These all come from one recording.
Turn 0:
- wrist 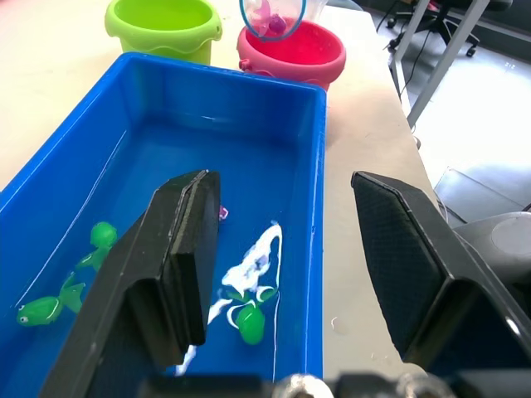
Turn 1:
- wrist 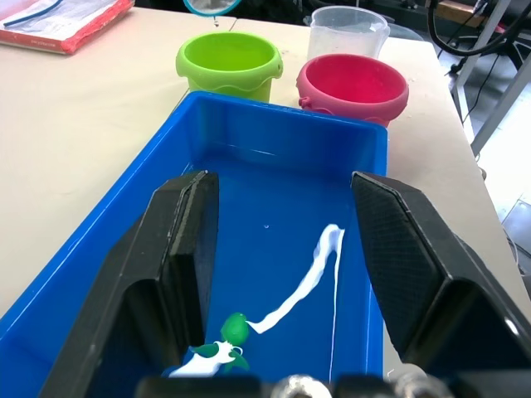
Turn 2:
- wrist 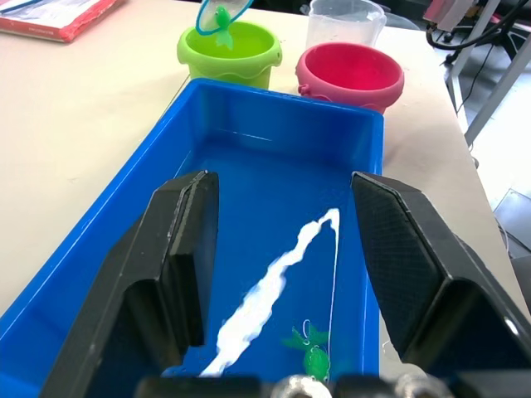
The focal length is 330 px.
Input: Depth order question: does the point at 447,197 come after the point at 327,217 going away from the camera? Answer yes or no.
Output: yes
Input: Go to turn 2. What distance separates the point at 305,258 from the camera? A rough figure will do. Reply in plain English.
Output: That's 26 cm.
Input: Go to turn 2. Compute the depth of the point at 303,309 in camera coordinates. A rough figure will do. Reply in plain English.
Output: 23 cm from the camera.
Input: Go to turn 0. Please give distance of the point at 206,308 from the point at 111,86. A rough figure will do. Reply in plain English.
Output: About 25 cm.
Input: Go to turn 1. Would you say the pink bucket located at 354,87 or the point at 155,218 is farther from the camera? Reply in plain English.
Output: The pink bucket located at 354,87 is further.
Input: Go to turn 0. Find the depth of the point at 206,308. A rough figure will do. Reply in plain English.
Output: 7 cm from the camera.
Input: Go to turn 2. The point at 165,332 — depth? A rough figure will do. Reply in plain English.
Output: Approximately 6 cm.
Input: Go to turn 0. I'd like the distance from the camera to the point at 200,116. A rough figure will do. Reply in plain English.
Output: Close to 32 cm.
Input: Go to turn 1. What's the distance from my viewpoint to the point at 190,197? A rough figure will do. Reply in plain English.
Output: I'd say 7 cm.
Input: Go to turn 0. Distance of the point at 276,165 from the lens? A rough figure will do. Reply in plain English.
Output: Around 31 cm.
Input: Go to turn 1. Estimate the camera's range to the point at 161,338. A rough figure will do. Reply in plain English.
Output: Looks like 6 cm.
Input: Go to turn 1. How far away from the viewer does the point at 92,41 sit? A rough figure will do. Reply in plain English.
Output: Maybe 59 cm.
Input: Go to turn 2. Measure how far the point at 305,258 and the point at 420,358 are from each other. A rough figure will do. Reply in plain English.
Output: That's roughly 19 cm.
